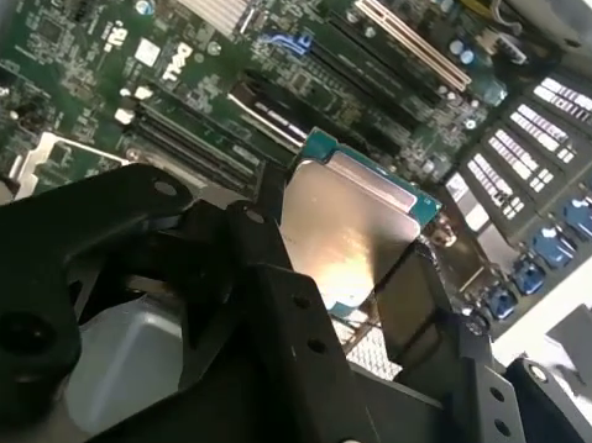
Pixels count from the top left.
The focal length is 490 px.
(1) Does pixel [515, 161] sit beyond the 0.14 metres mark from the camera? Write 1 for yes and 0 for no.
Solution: 1
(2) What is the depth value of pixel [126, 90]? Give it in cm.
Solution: 32.6
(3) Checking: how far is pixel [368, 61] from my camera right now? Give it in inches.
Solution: 12.3
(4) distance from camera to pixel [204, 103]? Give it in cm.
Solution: 32.8
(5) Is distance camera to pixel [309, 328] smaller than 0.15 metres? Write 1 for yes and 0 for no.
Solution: 1
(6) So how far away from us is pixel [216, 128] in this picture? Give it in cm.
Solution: 33.6
